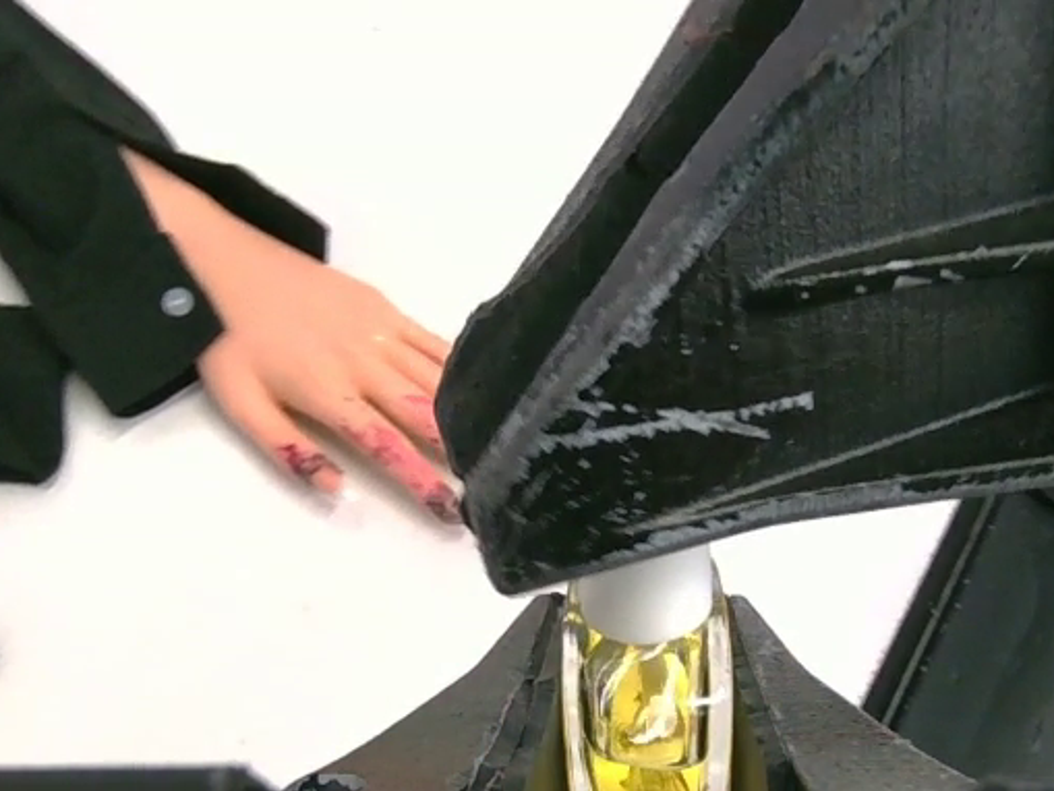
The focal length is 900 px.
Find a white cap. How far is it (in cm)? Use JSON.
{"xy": [647, 599], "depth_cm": 10.8}
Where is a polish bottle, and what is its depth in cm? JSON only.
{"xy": [647, 688], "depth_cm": 11.1}
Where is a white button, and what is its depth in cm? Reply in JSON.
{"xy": [177, 301], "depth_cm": 38.1}
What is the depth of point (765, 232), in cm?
8.3
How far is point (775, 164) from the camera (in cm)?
8.0
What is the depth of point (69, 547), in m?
0.367
